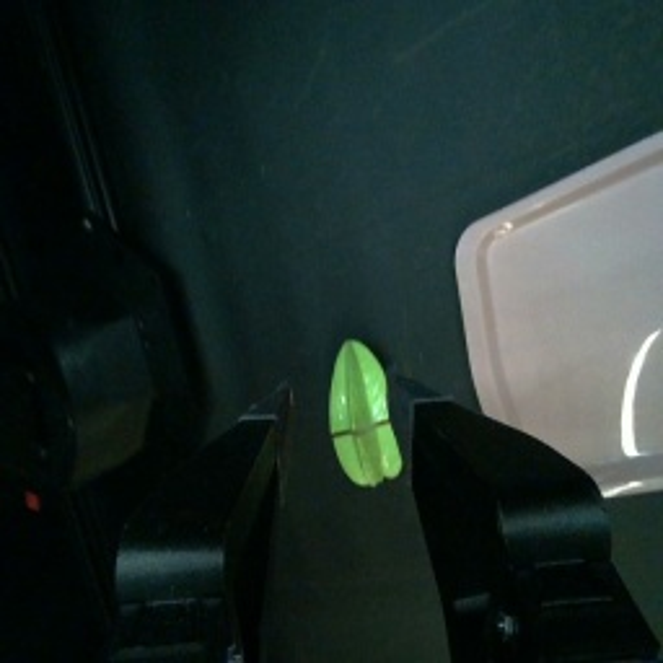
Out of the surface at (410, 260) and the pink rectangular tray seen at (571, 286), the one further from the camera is the surface at (410, 260).
